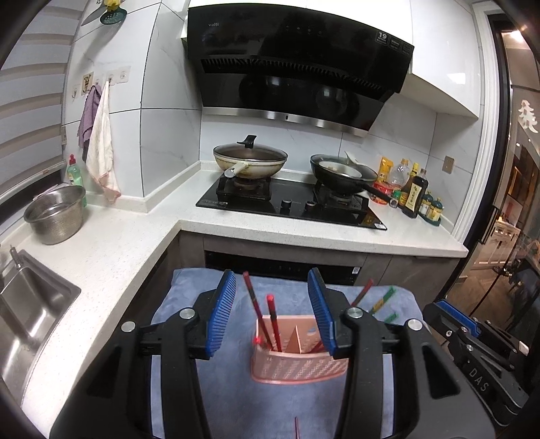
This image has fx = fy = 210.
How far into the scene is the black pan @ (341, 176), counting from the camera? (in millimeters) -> 770mm
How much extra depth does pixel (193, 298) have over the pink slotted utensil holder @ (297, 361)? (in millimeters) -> 202mm
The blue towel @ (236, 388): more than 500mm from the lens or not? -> No
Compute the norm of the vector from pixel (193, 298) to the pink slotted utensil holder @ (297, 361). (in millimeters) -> 297mm
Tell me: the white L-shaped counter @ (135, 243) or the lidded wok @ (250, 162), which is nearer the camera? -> The white L-shaped counter
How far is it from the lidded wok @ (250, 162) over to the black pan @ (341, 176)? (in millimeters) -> 355mm
